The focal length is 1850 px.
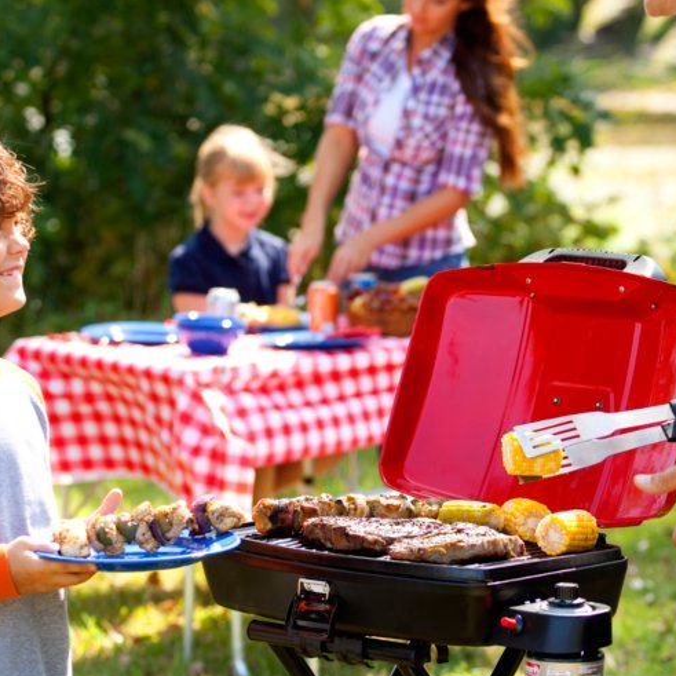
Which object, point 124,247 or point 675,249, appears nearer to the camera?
point 124,247

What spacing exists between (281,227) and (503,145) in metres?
4.21

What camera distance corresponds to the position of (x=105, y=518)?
8.33ft

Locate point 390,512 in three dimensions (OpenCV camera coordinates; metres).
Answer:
(0.08, 0.27, 2.82)

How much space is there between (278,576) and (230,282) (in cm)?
341

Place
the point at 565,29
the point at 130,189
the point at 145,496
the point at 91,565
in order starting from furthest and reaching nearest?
the point at 565,29 > the point at 130,189 > the point at 145,496 > the point at 91,565

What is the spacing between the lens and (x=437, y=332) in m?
3.21

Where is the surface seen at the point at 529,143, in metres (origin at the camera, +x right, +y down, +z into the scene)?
(1.04, -1.05, 10.02)

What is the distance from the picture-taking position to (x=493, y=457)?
3093 mm

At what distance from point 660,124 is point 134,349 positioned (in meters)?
26.0

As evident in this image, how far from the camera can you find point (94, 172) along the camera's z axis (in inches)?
382

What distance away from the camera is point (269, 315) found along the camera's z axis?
18.1 ft

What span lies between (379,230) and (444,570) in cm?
316

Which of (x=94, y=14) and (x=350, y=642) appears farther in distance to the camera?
(x=94, y=14)

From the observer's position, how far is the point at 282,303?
5.93 metres

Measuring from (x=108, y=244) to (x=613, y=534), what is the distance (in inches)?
173

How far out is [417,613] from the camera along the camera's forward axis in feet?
8.22

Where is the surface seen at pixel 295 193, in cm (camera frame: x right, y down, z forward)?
(-22, -76, 974)

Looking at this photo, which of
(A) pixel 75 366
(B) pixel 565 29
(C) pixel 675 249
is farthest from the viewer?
(B) pixel 565 29

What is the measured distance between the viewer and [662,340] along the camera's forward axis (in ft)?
9.98

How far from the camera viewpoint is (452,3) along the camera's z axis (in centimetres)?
557

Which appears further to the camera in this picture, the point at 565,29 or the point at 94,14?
the point at 565,29

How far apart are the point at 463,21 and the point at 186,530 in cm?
328
